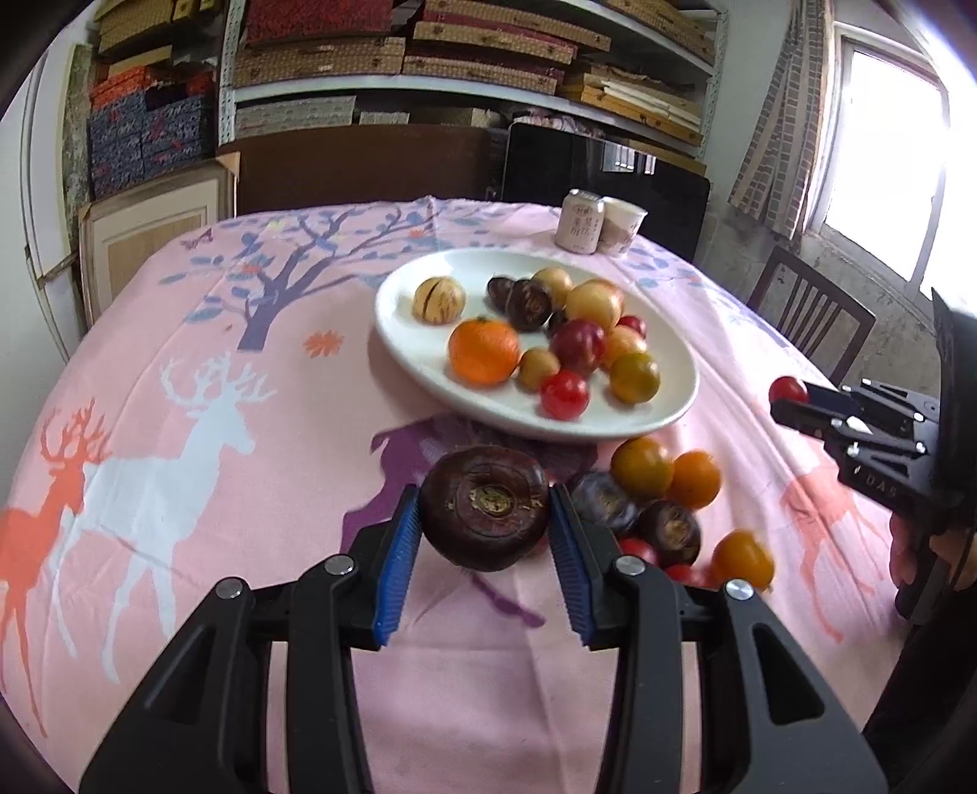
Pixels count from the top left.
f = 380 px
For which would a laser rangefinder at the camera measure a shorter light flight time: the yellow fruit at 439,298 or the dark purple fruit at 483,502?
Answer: The dark purple fruit.
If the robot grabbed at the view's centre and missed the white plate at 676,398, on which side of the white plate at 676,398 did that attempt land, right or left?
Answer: Left.
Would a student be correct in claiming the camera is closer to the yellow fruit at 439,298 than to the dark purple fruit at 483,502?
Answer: No.
